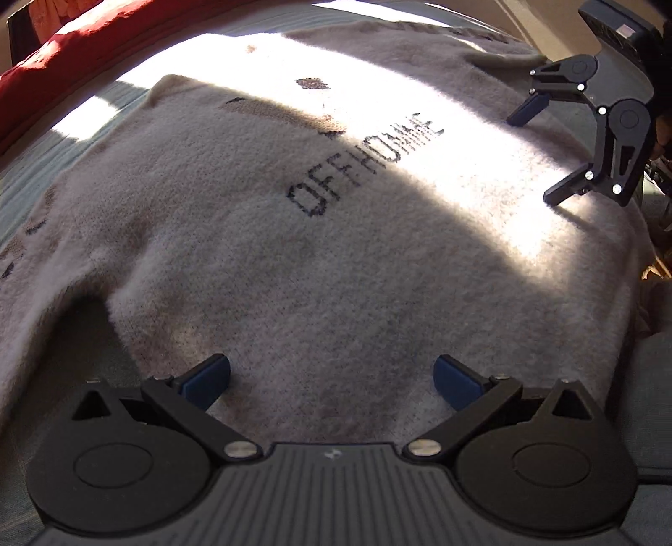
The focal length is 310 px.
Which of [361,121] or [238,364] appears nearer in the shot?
[238,364]

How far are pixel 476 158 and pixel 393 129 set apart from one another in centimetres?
7.2

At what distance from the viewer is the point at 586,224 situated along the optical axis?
200 millimetres

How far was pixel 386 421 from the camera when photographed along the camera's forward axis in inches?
5.51

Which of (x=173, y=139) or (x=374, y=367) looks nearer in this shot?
(x=374, y=367)

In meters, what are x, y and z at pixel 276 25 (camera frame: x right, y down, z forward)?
(-0.095, -0.441, 0.395)

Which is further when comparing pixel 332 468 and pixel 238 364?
pixel 238 364

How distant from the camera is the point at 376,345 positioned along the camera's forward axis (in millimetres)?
156

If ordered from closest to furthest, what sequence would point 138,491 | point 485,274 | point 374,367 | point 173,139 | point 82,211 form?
point 138,491 < point 374,367 < point 485,274 < point 82,211 < point 173,139

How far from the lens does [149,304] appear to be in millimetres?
164

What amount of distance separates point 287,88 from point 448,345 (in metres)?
0.266

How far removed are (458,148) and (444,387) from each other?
19.4 centimetres

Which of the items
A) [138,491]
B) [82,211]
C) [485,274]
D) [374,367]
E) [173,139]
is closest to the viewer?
[138,491]

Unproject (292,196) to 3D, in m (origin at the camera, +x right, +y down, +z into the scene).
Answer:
(-0.026, -0.057, 0.198)

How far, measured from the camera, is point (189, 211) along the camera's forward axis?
19.4cm

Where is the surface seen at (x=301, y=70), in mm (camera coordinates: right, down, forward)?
(-33, -227, 277)

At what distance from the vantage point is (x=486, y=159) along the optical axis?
0.223m

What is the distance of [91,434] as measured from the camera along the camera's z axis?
0.171 ft

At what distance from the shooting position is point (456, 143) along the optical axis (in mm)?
230

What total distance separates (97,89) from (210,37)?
8.70 inches

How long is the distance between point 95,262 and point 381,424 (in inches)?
8.05

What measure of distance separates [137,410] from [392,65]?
1.228ft

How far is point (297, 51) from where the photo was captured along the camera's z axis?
30.2cm
